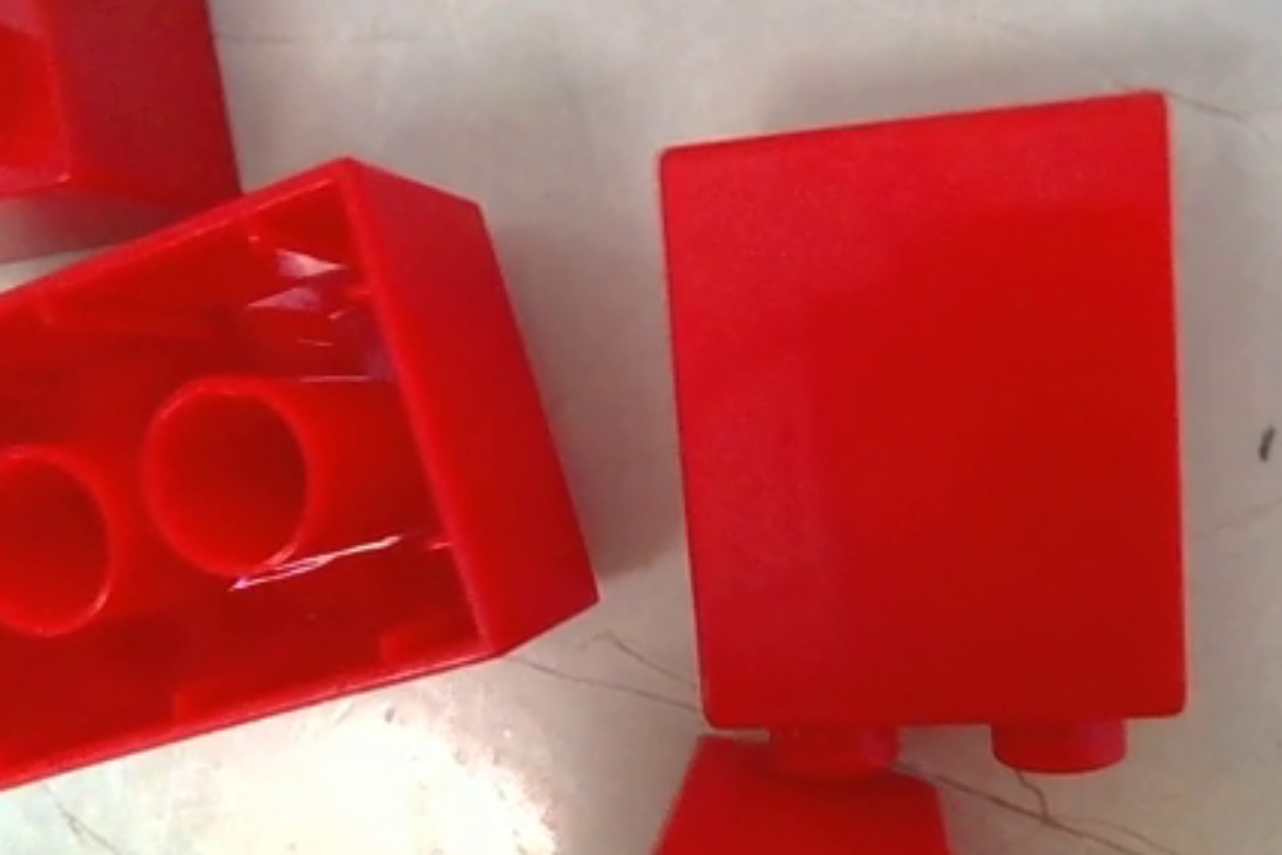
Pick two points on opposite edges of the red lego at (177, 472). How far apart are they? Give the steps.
Actual size ≈ 3.1 cm
Endpoints: (109, 252), (254, 715)
Apparent size = √((254 − 109)² + (715 − 252)²) = 485 px
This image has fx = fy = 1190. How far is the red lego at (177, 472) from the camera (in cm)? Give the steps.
Distance from the camera = focal length × actual size / apparent size = 1190 × 3.1 / 485 = 7.6 cm
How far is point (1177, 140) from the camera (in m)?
0.083
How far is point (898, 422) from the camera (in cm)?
7.5
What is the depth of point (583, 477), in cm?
9.5
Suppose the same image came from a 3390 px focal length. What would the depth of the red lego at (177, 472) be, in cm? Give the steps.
Distance from the camera = focal length × actual size / apparent size = 3390 × 3.1 / 485 = 21.7 cm
